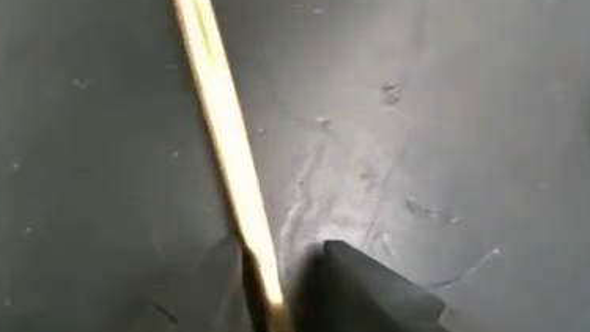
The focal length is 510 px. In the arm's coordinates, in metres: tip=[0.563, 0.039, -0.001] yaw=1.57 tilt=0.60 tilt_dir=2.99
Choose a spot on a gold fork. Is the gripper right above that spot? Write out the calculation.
Gold fork: at (227, 126)
Going straight down, the gripper lands at: (284, 261)
Offset right in the picture: about -0.014 m
Offset up in the picture: about 0.024 m
Picture right, in the arm's axes = (cos(yaw), sin(yaw)) = (cos(1.57), sin(1.57)) = (0.001, 1.000)
Picture up, in the arm's axes = (-sin(yaw), cos(yaw)) = (-1.000, 0.001)
Move = offset right * picture right + offset up * picture up = -0.014 * (0.001, 1.000) + 0.024 * (-1.000, 0.001) = (-0.024, -0.014) m
New position = tip + move = (0.563, 0.039) + (-0.024, -0.014) = (0.539, 0.025) m
Length of the move = sqrt((-0.024)^2 + (-0.014)^2) = 0.028 m
Lined up (within 0.02 m)? 0.028 >= 0.02, so no
